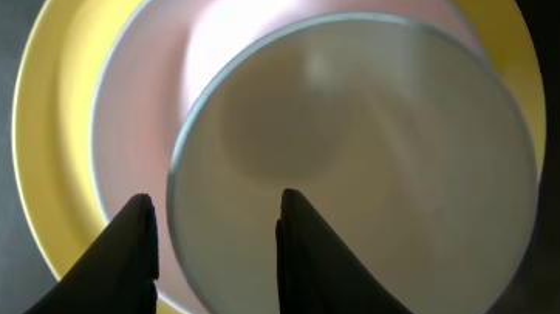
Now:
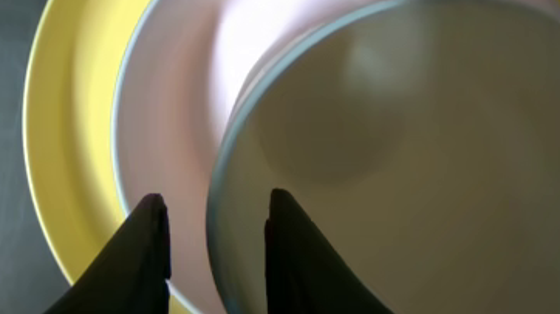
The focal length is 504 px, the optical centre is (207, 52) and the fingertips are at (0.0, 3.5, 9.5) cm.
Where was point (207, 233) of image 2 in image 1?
[169, 225]
